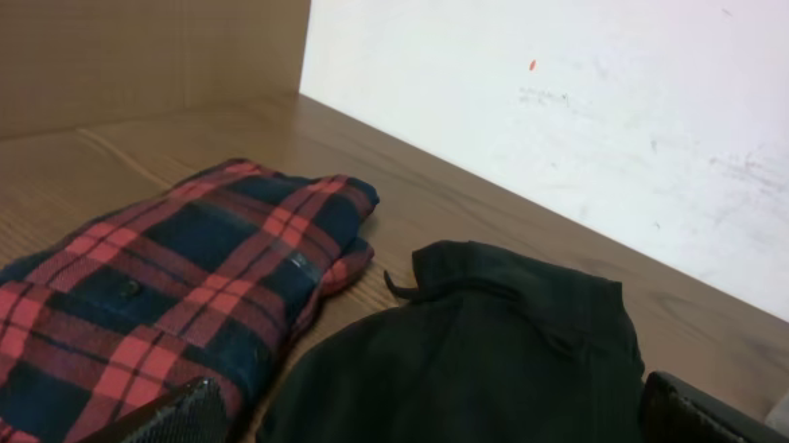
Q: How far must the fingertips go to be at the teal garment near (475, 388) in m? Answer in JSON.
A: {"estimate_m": 0.166}
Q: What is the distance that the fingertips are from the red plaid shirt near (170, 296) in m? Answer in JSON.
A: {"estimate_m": 0.199}
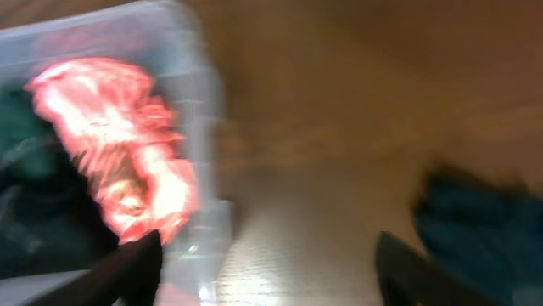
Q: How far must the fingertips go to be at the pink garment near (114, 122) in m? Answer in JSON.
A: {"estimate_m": 0.289}
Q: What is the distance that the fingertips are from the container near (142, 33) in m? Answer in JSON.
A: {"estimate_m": 0.373}
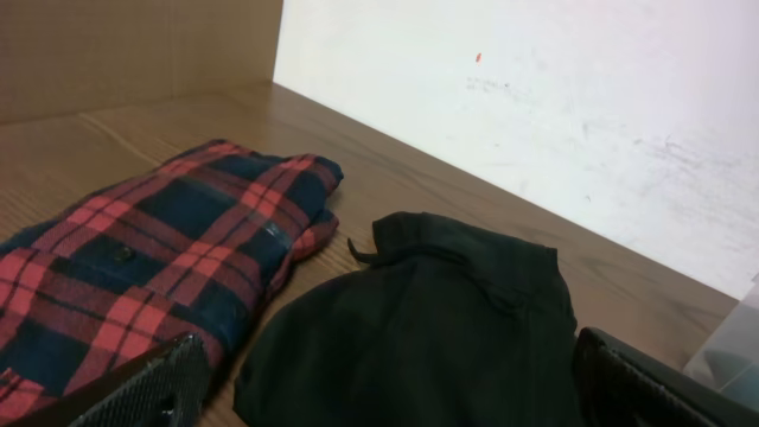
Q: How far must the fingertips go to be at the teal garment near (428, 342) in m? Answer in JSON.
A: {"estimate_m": 0.166}
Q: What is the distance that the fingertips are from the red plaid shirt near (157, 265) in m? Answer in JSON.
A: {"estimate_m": 0.197}
